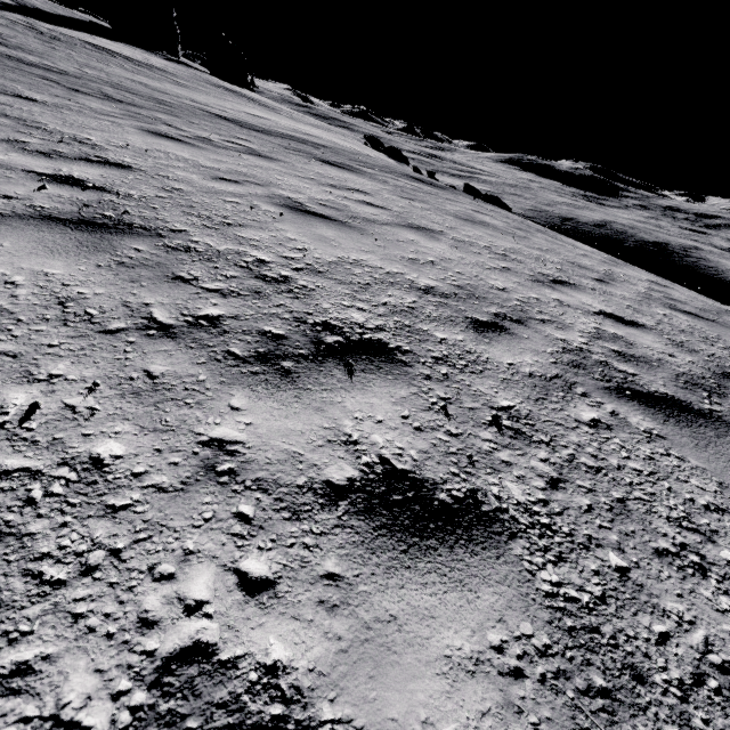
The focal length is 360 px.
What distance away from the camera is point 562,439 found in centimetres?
195

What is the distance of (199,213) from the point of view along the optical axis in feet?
11.5

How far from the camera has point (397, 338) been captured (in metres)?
2.42

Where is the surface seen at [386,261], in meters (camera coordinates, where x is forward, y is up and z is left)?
(3.74, 1.06, -0.22)

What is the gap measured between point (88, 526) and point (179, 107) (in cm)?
1434

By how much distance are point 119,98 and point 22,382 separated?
1170cm

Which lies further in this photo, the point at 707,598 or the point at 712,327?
the point at 712,327

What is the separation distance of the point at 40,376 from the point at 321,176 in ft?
23.2

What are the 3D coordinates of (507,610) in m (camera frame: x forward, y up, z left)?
(1.13, -0.76, -0.44)

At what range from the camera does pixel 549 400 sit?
224cm

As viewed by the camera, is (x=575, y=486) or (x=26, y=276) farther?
(x=26, y=276)

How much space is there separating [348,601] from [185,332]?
1482mm

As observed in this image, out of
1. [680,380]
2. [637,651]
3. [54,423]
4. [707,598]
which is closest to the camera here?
[637,651]

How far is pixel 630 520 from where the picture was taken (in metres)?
1.58

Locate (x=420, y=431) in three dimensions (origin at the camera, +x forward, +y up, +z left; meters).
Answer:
(1.71, -0.31, -0.26)

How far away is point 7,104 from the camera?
5.39 metres

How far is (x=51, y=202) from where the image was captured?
283 cm

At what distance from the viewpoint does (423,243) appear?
484cm

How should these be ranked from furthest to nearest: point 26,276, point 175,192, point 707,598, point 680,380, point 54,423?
point 175,192 → point 680,380 → point 26,276 → point 707,598 → point 54,423

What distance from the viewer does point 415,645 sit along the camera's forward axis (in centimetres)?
99

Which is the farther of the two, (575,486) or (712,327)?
(712,327)

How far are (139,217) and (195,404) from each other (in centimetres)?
238

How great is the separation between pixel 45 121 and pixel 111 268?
195 inches
